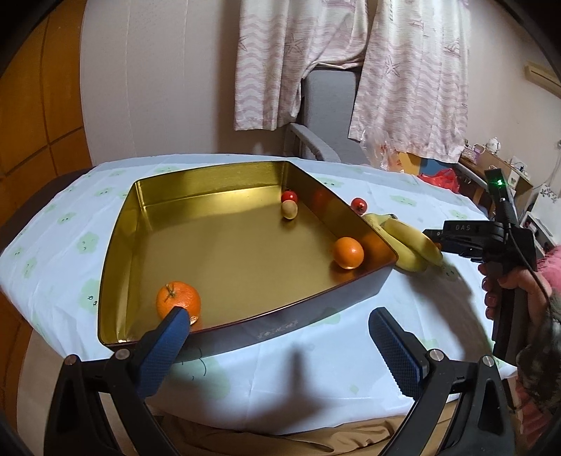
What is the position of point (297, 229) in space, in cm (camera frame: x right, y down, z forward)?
(2.7, -2.1, 30.2)

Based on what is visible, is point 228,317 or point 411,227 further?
point 411,227

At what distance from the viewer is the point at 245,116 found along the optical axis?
94.2 cm

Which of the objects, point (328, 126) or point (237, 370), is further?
point (328, 126)

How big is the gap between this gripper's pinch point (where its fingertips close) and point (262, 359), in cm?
7.0

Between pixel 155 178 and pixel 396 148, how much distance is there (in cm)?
109.6

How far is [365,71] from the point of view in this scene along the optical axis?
755 mm

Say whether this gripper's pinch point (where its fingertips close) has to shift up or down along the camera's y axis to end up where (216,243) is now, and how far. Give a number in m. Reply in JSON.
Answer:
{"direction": "up", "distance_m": 0.036}

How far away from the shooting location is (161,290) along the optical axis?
0.154 meters

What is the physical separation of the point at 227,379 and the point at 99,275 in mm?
211

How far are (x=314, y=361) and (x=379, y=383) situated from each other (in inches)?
2.53

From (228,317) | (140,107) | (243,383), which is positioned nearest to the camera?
(243,383)

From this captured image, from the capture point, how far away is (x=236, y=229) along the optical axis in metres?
0.290

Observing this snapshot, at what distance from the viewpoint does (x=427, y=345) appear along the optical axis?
167mm

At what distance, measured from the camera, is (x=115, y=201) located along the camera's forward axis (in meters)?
0.342

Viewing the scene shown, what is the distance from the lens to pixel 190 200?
1.115 ft

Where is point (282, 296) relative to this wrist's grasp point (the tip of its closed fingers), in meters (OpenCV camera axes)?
(0.004, 0.018, 0.082)

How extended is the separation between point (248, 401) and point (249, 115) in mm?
1134

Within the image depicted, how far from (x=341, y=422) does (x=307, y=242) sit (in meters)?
0.215

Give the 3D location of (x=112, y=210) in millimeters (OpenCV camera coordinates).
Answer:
(-318, -64, 316)

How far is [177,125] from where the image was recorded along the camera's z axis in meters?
1.068

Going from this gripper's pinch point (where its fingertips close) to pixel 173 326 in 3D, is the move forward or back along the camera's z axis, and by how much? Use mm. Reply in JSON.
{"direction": "back", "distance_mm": 44}

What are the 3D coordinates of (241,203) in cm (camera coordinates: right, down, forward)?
(-6.0, -6.5, 34.1)

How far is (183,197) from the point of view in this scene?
1.110ft

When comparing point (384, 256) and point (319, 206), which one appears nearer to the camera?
point (384, 256)

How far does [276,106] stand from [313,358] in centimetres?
110.3

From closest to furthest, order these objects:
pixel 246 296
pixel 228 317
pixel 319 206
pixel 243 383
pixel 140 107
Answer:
pixel 243 383 < pixel 228 317 < pixel 246 296 < pixel 319 206 < pixel 140 107
